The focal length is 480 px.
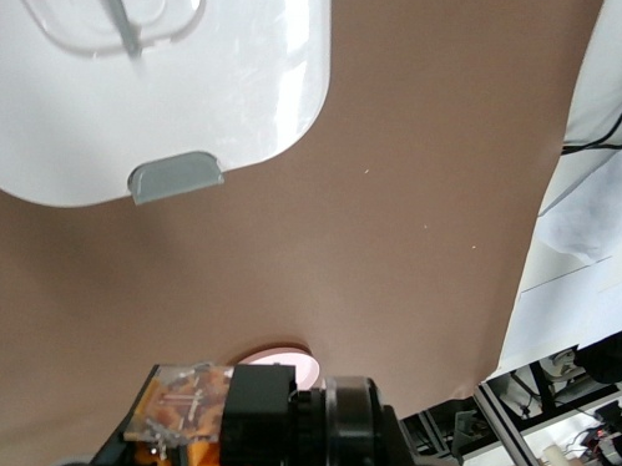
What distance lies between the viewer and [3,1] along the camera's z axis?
0.773 feet

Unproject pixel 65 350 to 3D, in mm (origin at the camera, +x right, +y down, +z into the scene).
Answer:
(-336, 161, 639)

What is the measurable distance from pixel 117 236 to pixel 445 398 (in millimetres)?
962

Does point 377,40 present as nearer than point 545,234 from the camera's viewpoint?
Yes

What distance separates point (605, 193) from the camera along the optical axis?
81.6cm

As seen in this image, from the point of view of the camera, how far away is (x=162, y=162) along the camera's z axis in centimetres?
32.3

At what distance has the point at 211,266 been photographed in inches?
24.60

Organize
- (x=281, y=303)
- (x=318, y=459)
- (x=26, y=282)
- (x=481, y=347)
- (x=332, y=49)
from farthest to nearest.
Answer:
1. (x=481, y=347)
2. (x=281, y=303)
3. (x=26, y=282)
4. (x=332, y=49)
5. (x=318, y=459)

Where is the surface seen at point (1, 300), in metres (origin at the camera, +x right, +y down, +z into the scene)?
(-0.363, 0.079, 0.546)

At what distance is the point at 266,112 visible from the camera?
0.33 metres

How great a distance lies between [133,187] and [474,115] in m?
0.44

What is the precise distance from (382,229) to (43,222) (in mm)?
429

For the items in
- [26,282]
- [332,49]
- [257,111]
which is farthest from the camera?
[26,282]

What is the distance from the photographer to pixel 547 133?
0.67 metres

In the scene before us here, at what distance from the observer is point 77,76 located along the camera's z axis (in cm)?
27.0

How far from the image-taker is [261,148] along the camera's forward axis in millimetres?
344

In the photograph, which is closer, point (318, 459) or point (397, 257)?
point (318, 459)

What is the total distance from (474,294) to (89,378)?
674 millimetres

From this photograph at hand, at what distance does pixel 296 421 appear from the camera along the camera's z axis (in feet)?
0.40

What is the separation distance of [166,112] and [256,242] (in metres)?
0.34

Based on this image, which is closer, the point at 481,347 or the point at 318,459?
the point at 318,459

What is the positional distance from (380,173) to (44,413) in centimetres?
61.7

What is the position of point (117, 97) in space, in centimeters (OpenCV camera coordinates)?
(-11.4, -8.0, 28.5)
